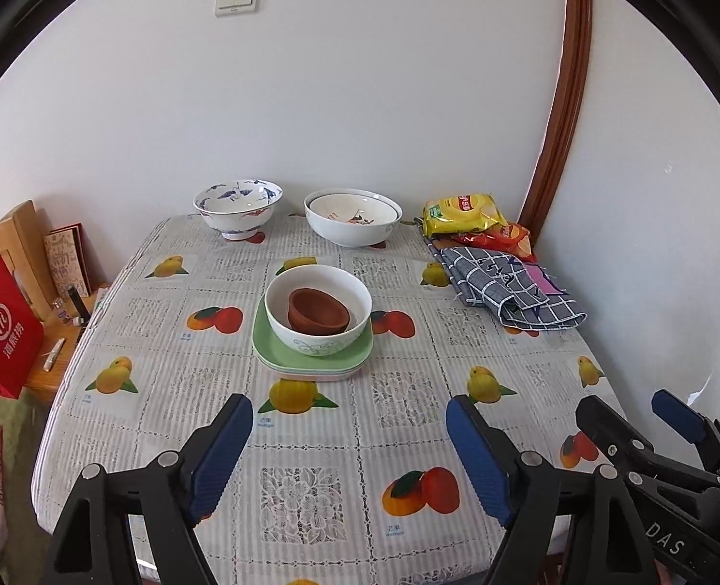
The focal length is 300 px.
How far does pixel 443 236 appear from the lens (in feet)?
2.168

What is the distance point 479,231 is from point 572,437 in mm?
466

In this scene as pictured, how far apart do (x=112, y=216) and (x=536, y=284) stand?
1.022m

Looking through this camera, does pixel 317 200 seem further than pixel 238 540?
Yes

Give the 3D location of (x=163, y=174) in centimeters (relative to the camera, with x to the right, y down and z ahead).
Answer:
(-46.1, -29.5, 55.6)

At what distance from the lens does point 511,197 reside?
29.23 inches

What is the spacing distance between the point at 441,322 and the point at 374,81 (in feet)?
1.701

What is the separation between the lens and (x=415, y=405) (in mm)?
323

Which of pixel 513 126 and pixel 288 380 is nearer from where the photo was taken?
pixel 288 380

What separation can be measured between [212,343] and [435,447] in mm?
301

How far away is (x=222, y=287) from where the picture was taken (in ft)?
1.424

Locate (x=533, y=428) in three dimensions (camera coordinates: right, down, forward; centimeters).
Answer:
(23.1, 17.2, 31.1)

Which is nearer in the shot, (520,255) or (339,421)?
(339,421)

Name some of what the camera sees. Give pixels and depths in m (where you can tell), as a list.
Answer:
- green plates (268, 344): 0.318 m
- big white bowl (352, 218)
- worktop (403, 540): 0.202 m

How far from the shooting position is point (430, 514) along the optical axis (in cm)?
22.5

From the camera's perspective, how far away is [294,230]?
0.603m

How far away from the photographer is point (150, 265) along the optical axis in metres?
0.454

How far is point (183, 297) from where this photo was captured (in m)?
0.403
